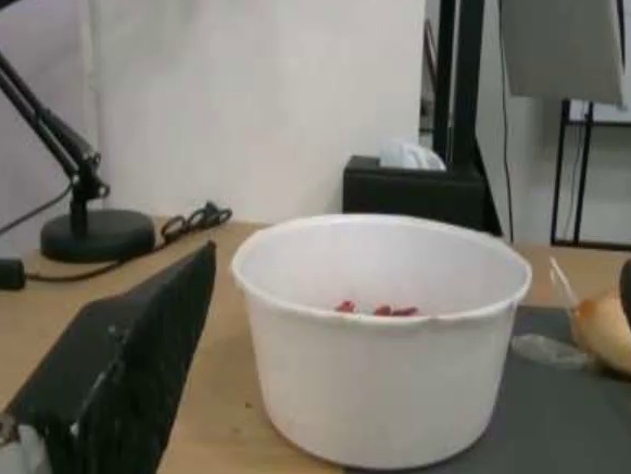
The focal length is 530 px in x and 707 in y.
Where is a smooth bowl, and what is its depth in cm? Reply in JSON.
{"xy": [380, 342], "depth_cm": 32.2}
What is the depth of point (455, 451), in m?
0.375
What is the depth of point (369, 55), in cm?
82.7
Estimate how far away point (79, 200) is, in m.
0.717
